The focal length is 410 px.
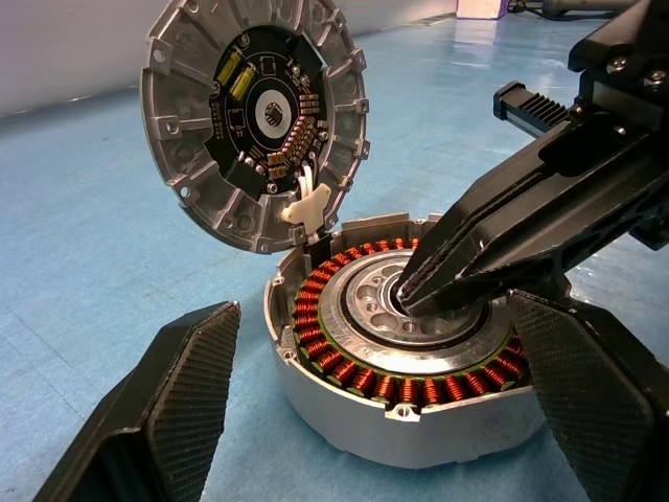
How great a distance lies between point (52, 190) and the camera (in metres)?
0.28

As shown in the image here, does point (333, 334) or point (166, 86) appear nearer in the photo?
point (166, 86)

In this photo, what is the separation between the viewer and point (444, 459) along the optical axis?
0.11 m

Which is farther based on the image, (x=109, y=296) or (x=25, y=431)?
(x=109, y=296)

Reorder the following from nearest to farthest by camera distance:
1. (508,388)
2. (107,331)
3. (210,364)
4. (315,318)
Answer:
(210,364), (508,388), (315,318), (107,331)

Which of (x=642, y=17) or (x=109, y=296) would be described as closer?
(x=642, y=17)

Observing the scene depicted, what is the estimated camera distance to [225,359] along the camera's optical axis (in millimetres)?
94

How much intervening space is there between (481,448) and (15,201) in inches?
12.20

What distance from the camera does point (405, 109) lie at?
0.41 meters

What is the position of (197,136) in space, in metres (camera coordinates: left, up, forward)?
(0.038, 0.034, 0.114)

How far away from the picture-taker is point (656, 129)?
0.10 metres

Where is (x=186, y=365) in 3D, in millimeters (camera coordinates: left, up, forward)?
(26, -19, 73)

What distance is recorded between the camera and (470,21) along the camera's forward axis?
87.7 centimetres

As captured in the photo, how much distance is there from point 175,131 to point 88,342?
107 millimetres

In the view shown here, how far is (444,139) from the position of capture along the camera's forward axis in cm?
35.1

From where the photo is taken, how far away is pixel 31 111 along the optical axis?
438 mm

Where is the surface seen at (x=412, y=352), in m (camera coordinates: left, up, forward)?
(-0.022, -0.027, 0.117)

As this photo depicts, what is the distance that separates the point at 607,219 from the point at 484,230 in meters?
0.03

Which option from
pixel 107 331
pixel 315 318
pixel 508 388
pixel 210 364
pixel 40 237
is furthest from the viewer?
pixel 40 237

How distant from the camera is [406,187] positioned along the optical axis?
0.28 meters

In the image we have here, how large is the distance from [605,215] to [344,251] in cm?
9.3

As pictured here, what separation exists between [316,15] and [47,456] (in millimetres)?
167
